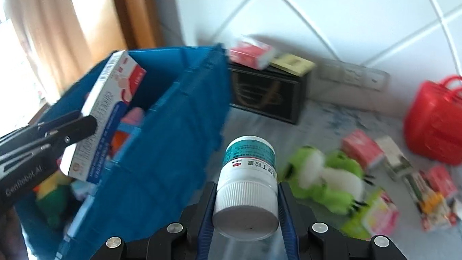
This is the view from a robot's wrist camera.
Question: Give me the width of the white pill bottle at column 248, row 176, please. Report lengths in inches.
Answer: 1.2

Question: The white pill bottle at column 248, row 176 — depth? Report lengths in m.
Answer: 0.102

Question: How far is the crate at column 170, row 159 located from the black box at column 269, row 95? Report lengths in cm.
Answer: 41.3

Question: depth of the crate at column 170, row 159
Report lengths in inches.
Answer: 12.9

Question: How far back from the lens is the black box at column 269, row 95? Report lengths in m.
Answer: 0.652

